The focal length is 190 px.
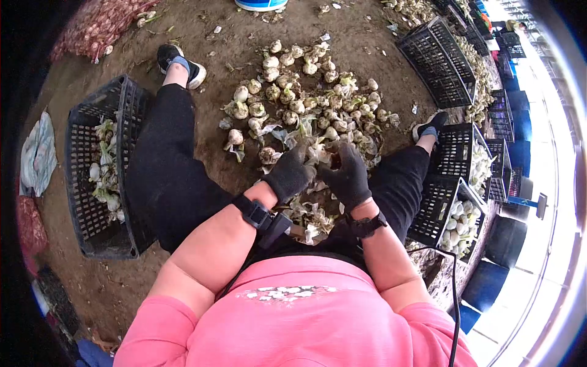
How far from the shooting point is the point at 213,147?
19.96 inches

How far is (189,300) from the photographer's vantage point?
0.18 m

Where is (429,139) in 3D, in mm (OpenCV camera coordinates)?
(511, -202, 613)

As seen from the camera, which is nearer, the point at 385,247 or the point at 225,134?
the point at 385,247

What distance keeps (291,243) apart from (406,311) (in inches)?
10.27

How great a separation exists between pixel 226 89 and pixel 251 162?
0.25 meters

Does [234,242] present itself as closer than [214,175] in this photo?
Yes

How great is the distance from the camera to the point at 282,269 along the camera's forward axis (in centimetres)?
27.1

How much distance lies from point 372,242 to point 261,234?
0.662 feet

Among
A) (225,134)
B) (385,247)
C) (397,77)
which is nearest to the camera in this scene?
(385,247)

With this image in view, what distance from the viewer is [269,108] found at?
0.54 m

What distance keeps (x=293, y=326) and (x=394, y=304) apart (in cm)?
18.0

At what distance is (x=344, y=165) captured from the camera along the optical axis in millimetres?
332

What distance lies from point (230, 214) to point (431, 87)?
3.297 feet

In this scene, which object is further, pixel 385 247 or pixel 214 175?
pixel 214 175

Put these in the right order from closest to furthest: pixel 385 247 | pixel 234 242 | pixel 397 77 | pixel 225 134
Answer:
pixel 234 242
pixel 385 247
pixel 225 134
pixel 397 77

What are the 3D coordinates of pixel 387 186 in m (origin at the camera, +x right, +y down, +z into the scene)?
(0.250, -0.009, 0.515)

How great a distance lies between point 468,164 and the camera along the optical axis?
21.48 inches

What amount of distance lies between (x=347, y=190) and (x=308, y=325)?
9.58 inches

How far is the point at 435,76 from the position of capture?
0.60m

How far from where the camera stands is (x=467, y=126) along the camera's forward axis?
1.899 ft

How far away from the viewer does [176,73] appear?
345 millimetres

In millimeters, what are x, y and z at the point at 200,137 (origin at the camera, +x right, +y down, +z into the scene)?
(-307, -158, 491)
